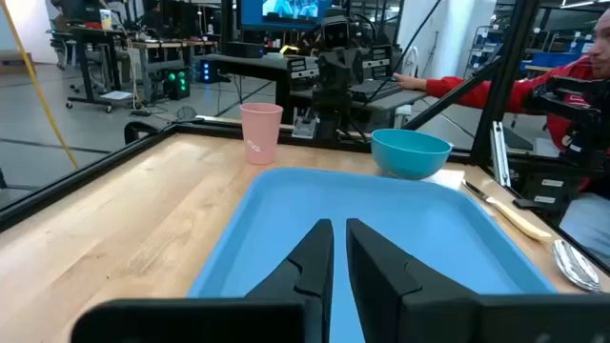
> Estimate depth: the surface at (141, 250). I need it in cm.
Approximately 34.9 centimetres
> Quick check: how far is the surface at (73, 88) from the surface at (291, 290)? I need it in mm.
Approximately 6053 millimetres
